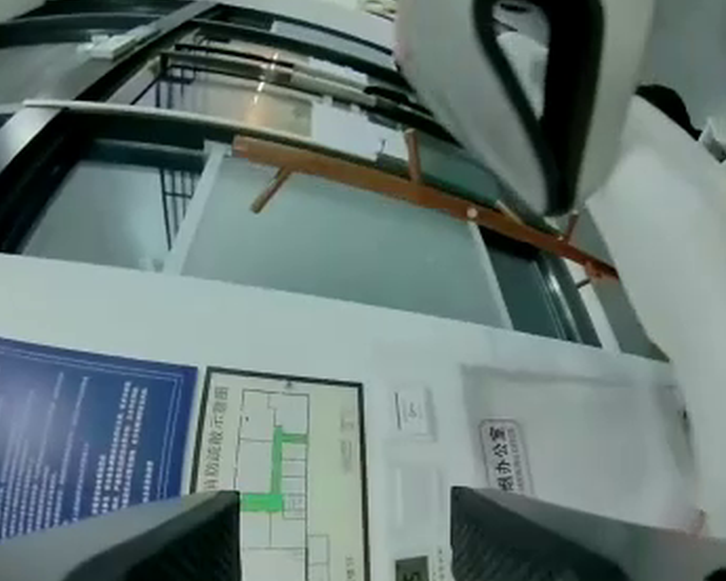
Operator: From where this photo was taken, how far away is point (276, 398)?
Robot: 37.6 centimeters
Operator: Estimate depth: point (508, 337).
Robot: 62.8 centimeters
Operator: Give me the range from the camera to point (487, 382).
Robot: 53.6 centimeters
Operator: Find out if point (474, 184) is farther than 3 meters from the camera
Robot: Nope
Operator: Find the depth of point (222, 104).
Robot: 141.7 centimeters
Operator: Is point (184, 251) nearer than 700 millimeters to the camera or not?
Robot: Nope
